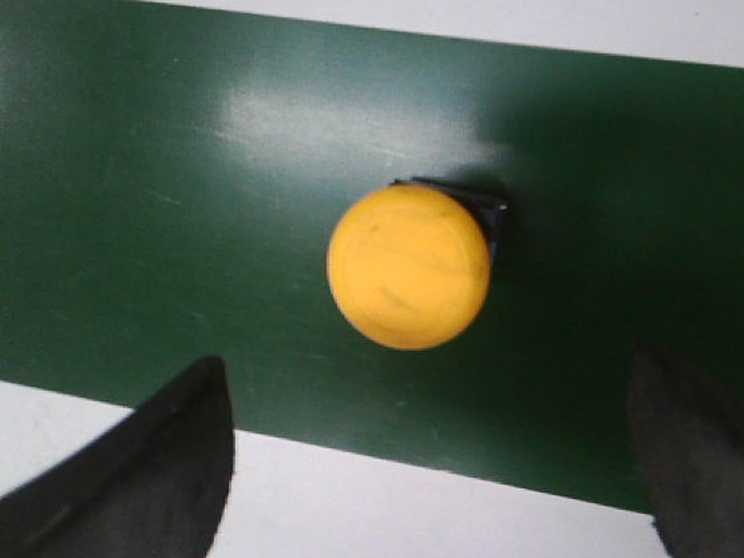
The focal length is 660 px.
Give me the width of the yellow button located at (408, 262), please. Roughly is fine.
0.04 metres
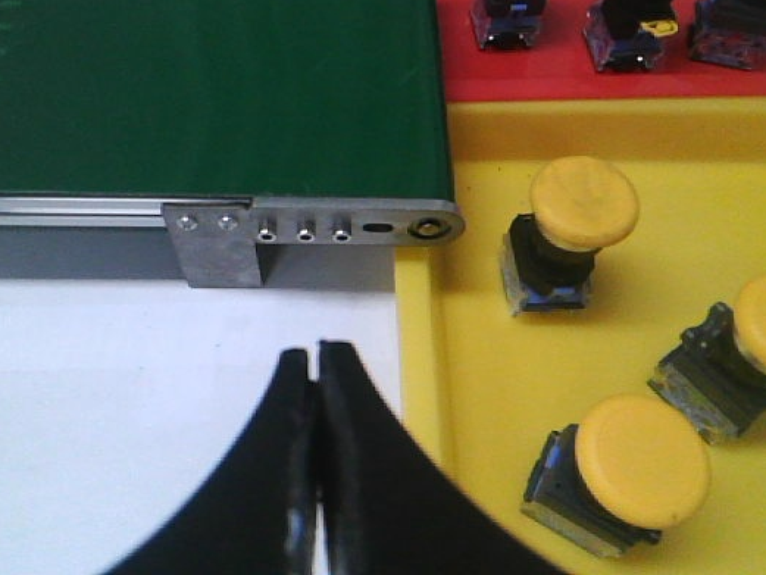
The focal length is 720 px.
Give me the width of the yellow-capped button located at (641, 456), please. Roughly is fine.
0.04 metres
